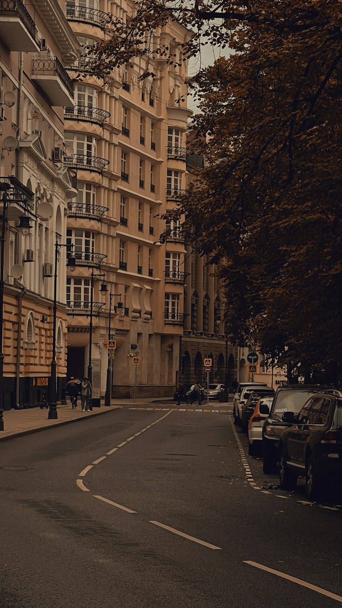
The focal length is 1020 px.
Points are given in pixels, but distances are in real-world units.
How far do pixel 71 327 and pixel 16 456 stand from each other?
5479cm

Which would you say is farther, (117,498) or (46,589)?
(117,498)

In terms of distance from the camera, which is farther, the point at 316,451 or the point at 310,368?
the point at 310,368

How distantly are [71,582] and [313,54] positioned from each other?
8332mm

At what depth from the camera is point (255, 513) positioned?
13919 millimetres

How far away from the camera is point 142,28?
1389cm

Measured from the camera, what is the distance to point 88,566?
9.37 meters

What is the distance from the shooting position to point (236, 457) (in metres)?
25.1

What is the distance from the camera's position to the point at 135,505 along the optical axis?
46.9 ft

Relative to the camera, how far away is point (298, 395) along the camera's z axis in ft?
71.7

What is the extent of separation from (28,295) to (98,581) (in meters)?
44.7

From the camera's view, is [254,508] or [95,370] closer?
[254,508]

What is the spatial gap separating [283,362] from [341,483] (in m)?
22.3

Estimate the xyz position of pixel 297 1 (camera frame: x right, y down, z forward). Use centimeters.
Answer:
(181, -434, 1469)

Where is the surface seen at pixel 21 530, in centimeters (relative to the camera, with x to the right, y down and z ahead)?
(-170, 258, 1154)

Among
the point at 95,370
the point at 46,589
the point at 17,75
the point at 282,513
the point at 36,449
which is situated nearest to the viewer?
the point at 46,589

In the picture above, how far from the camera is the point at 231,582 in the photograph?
8733 mm

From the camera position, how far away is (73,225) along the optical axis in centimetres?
7921

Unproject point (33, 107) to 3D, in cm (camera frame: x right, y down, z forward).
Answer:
(-754, -1077, 5607)

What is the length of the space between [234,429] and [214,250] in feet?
41.4

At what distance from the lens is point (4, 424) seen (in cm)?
3563

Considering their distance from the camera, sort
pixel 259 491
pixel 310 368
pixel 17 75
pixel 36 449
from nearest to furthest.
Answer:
pixel 259 491 → pixel 36 449 → pixel 310 368 → pixel 17 75

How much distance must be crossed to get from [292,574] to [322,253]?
9.80 metres
